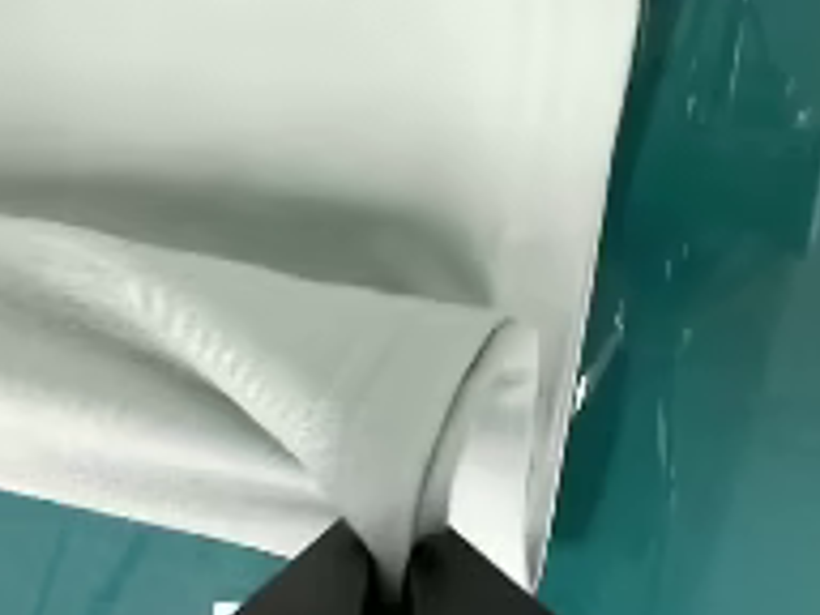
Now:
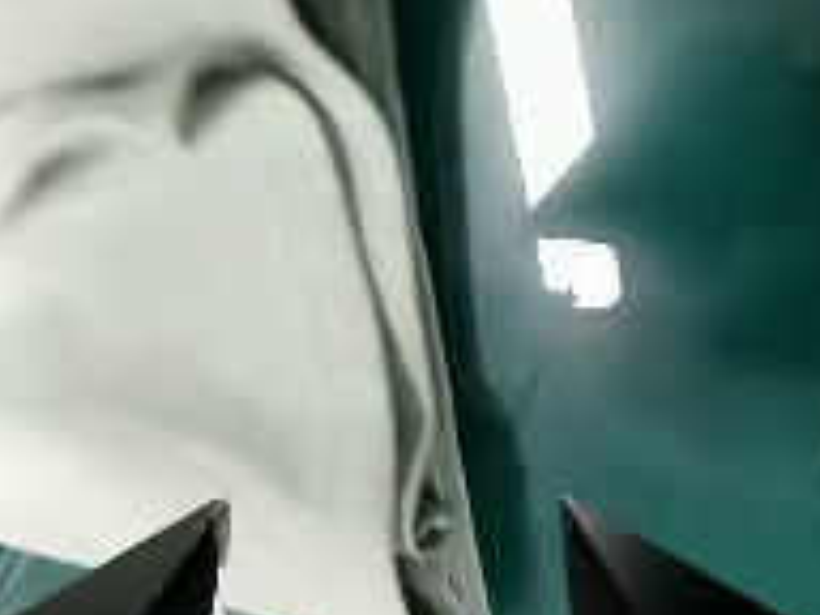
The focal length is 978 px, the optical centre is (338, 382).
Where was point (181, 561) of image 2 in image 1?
on the gripper
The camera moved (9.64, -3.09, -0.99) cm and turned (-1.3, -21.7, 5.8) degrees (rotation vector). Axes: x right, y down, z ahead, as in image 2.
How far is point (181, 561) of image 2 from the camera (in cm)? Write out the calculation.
Same point in image 1: it moves with the camera, so can't triangulate
Depth ≈ 14.0 cm
